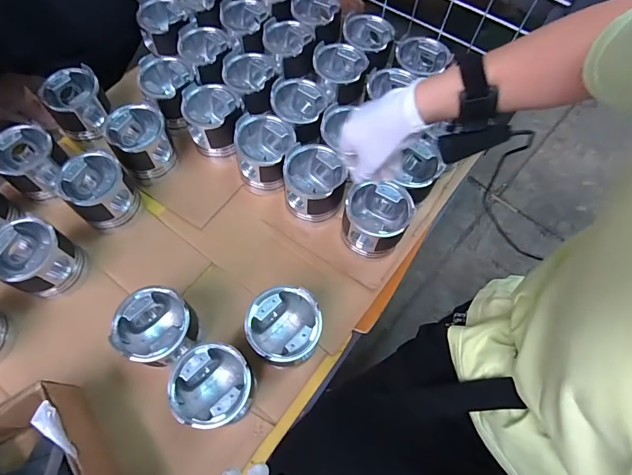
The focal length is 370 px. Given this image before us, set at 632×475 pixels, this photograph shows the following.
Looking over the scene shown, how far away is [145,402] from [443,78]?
55.0 centimetres

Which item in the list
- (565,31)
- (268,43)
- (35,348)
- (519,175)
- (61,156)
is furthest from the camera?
(519,175)

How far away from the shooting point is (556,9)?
59.0 centimetres

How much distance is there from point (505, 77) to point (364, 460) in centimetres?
47.3

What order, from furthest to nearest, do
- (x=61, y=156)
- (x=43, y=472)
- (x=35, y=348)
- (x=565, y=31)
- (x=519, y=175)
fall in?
(x=519, y=175)
(x=61, y=156)
(x=35, y=348)
(x=43, y=472)
(x=565, y=31)

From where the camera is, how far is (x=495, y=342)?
39.8 cm

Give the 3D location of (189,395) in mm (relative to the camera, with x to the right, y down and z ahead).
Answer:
(-165, 205, 467)

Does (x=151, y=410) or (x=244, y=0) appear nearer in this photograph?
(x=151, y=410)

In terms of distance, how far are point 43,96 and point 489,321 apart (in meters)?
0.76

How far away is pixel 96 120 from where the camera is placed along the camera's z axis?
659 mm

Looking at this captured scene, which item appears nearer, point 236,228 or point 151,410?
point 151,410

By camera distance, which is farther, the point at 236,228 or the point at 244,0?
the point at 244,0

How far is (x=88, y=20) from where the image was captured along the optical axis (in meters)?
0.72

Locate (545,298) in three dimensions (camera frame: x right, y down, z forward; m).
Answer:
(0.170, 0.046, 0.284)

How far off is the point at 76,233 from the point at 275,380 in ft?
1.36

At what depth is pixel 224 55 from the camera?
2.204ft

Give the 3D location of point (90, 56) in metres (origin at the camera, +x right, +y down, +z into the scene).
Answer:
(-0.454, -0.362, 0.740)

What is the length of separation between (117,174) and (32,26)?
1.266ft

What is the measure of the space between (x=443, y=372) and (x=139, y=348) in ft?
1.29

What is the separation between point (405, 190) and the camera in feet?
1.85

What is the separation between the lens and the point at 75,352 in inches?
20.27

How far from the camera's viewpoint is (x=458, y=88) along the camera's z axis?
1.227 feet

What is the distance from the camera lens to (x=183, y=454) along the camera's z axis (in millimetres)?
488
